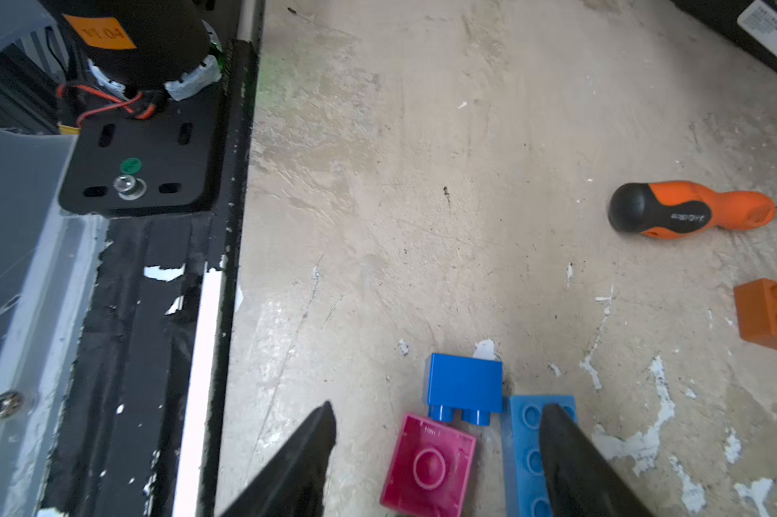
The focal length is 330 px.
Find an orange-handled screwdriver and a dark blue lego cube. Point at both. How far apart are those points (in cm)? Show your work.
Orange-handled screwdriver: at (667, 210), depth ≈ 18.8 cm
Dark blue lego cube: at (460, 379), depth ≈ 13.8 cm
Offset across the image ≈ 14.2 cm
Depth offset = 18.8 − 13.8 = 5.0 cm
Distance = √(offset across the image² + depth offset²) = √(14.2² + 5.0²) = 15.1 cm
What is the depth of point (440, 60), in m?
0.255
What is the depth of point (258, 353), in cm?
16.2
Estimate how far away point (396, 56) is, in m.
0.252
